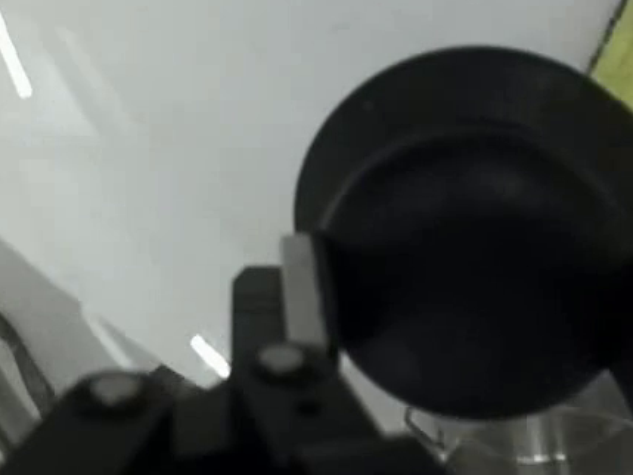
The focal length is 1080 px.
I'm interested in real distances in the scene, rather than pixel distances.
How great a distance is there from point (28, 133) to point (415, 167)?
316 millimetres

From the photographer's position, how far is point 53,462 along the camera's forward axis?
107 mm

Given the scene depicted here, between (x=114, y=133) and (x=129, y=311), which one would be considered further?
(x=129, y=311)

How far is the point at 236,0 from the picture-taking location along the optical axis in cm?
40.3

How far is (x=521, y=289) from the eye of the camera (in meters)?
0.159

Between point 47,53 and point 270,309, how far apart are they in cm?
30.2

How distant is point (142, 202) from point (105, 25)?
80 mm

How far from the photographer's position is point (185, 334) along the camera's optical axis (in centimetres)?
49.3

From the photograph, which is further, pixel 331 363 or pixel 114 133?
pixel 114 133

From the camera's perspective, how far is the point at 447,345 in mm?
163

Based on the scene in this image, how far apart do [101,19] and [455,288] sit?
11.29 inches

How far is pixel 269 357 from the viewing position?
128 mm

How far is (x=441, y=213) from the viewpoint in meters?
0.157

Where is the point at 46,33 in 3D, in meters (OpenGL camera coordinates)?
(-0.106, 0.080, -0.416)

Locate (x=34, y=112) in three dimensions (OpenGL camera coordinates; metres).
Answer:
(-0.116, 0.051, -0.437)

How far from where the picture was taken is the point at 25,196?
18.10 inches

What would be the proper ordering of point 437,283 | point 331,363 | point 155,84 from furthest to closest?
point 155,84, point 437,283, point 331,363

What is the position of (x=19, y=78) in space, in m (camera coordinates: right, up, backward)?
(-0.120, 0.064, -0.429)

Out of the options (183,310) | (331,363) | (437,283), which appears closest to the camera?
(331,363)

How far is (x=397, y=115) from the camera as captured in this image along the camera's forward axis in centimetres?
16.7

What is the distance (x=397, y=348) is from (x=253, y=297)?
2.6 cm
